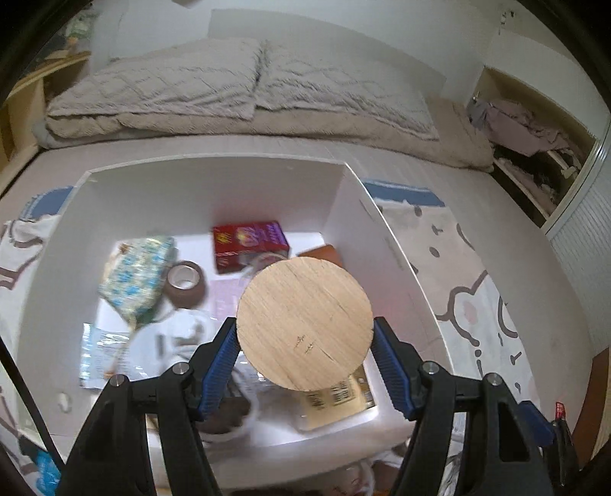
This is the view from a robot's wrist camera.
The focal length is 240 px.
Is it the round wooden disc or the floral pouch that's closer to the camera?
The round wooden disc
Which is the closer of the two, the brown tape roll or the red carton?
The brown tape roll
Is the round wooden disc's width under 100 millimeters?
Yes
Checking: how far is the white box from my camera right now?
227 millimeters
